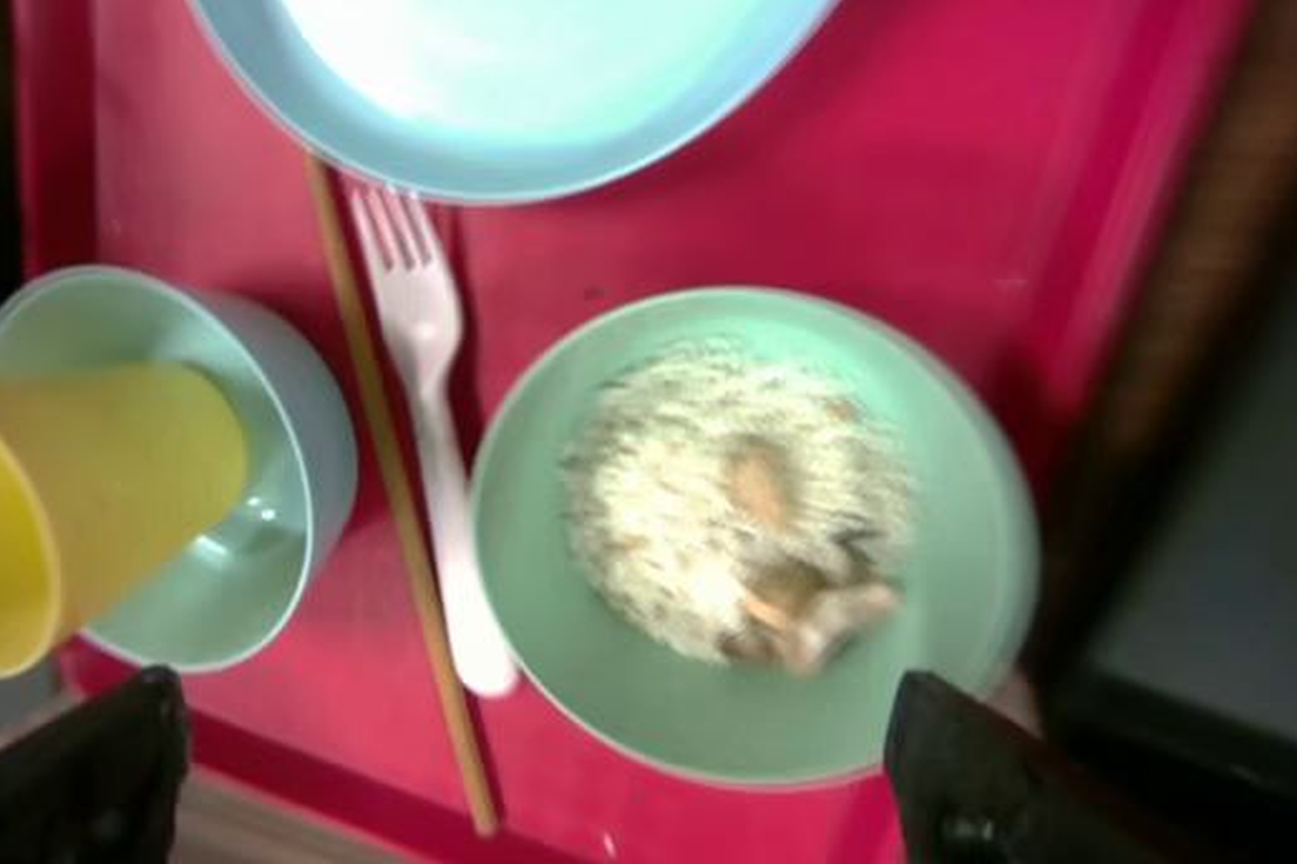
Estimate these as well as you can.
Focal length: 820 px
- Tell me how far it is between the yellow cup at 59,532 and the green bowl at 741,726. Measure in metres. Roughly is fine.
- 0.17 metres
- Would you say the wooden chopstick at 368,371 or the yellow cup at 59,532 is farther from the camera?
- The wooden chopstick is further away.
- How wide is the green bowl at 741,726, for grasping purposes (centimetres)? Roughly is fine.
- Around 12 centimetres across.
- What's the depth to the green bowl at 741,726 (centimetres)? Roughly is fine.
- Approximately 21 centimetres.
